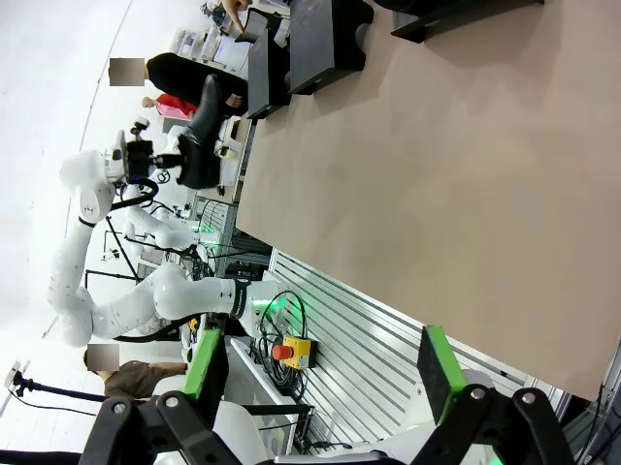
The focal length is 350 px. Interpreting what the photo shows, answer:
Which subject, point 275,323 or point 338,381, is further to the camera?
point 275,323

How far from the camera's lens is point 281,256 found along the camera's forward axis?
1.16m

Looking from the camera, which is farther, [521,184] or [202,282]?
[202,282]

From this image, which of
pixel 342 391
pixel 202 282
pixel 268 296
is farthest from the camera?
pixel 268 296

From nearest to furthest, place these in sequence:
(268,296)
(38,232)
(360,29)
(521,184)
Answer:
(521,184), (360,29), (268,296), (38,232)

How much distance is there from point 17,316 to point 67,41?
4107 millimetres

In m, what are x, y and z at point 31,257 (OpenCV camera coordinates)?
(-4.075, 0.255, 3.969)

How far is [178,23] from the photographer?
4.43 m

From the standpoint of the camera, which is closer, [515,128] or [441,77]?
[515,128]

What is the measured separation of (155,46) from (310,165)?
509.9cm

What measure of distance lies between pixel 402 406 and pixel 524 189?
0.44m

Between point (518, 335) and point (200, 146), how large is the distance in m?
0.70

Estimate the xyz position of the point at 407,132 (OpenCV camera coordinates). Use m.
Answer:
(0.138, -0.155, 0.479)

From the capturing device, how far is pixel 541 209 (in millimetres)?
280

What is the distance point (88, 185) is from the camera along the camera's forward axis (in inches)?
26.99

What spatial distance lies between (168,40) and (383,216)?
5434 millimetres

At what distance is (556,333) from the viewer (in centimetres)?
24.7

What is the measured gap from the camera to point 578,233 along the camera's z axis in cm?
24.2

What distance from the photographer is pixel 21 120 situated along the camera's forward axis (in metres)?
3.59

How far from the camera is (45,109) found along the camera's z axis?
147.44 inches

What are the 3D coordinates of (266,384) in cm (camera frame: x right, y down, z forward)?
(-13.7, 43.9, 100.2)

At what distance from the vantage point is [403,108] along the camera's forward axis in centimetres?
49.4

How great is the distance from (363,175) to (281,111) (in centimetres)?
54.7
